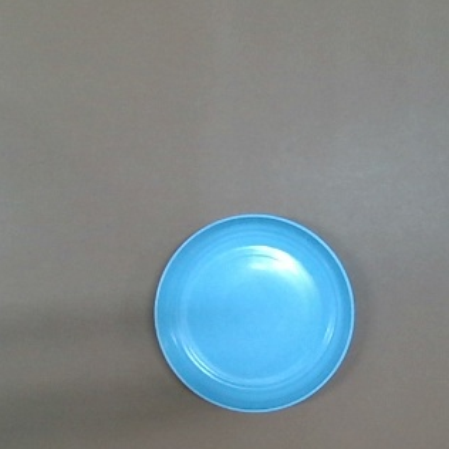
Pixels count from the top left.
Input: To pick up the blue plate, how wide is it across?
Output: 8 in
